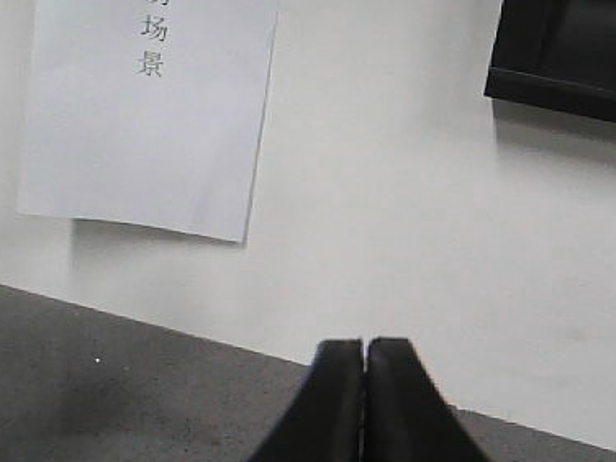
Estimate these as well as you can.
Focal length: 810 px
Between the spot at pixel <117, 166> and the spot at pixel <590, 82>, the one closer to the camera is the spot at pixel <590, 82>.
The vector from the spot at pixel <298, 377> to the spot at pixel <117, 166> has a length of twenty-six centimetres.
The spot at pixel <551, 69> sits sixty-one centimetres from the camera.
